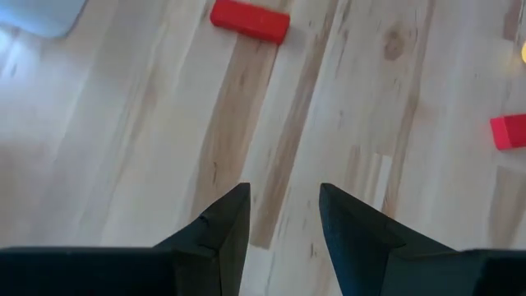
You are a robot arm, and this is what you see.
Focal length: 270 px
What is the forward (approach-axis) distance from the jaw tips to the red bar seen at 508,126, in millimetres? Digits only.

130

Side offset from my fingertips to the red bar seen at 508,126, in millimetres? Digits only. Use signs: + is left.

-204

